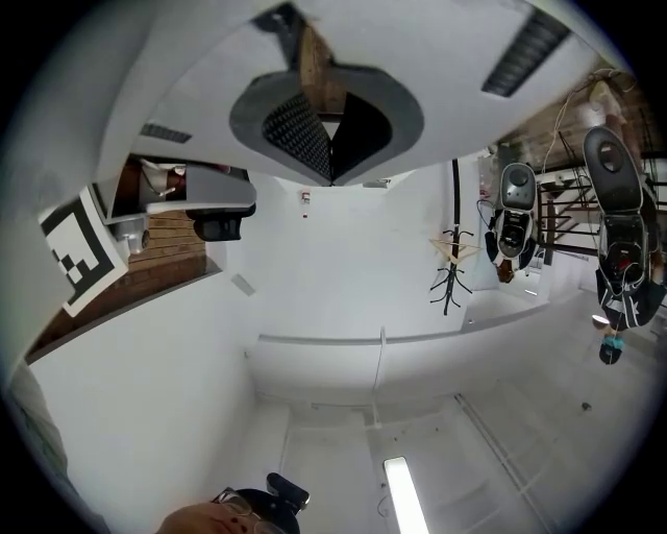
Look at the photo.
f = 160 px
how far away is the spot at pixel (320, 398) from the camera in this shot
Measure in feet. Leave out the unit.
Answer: 5.4
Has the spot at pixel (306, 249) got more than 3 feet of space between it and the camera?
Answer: Yep.
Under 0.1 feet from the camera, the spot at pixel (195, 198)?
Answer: Nope.
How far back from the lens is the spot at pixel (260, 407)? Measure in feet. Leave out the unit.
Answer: 5.0
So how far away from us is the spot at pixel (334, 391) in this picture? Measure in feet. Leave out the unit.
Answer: 5.3
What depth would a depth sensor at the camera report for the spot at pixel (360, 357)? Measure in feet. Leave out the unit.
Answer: 5.0
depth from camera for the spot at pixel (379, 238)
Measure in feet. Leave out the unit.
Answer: 4.5
